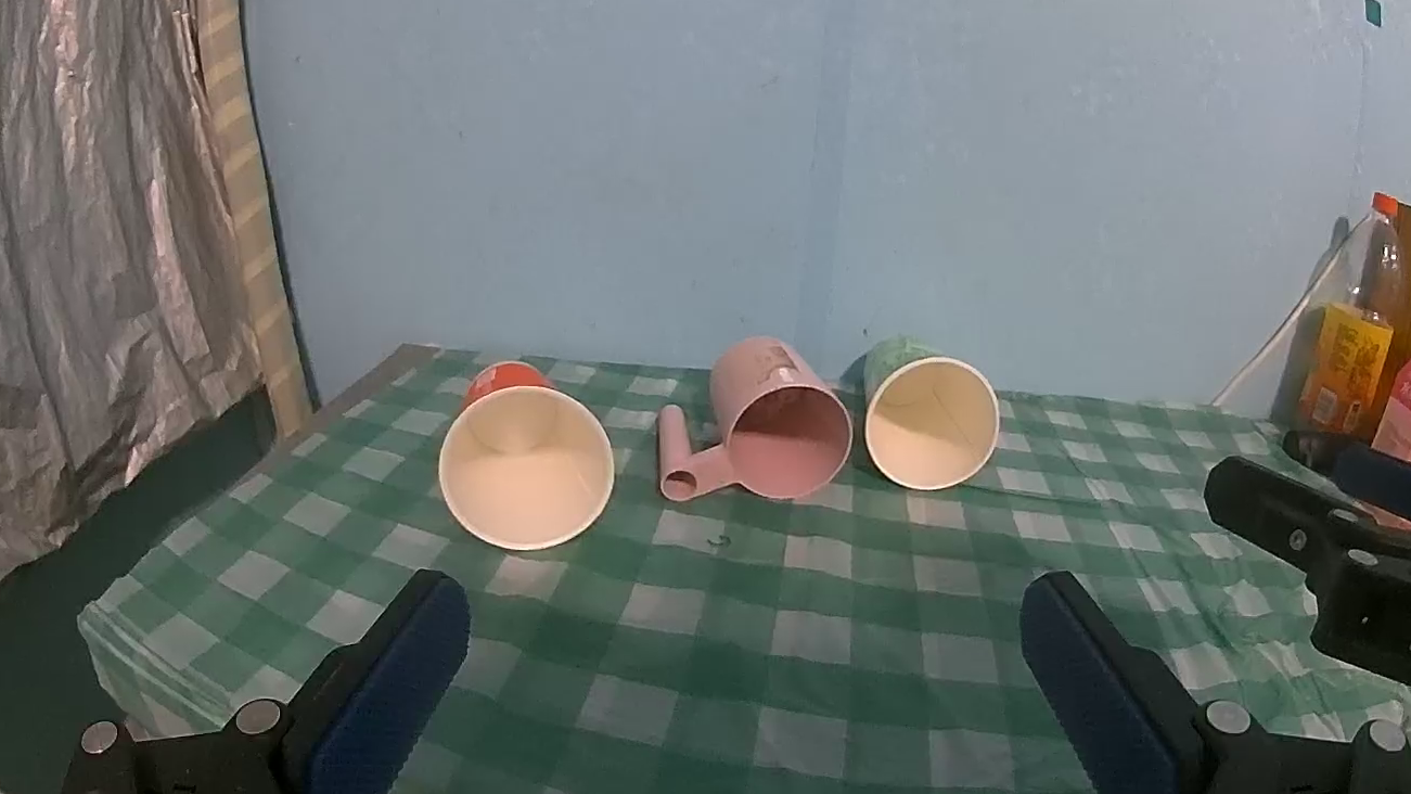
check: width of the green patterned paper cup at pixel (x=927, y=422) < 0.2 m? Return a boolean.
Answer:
true
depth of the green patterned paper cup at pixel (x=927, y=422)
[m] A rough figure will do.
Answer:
0.44 m
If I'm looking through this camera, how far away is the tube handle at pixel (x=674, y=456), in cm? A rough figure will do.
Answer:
39 cm
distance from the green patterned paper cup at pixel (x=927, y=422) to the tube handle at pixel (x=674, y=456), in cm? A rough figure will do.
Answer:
18 cm
